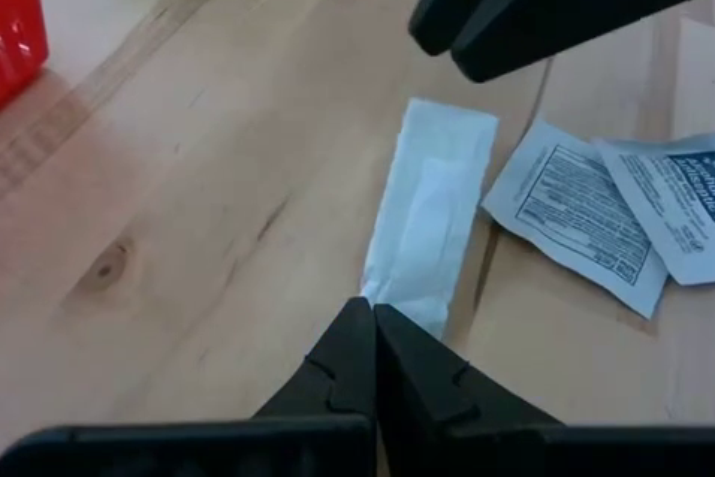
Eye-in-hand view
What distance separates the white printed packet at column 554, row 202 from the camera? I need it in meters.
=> About 0.14 meters
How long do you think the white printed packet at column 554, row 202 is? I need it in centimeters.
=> About 5 centimeters
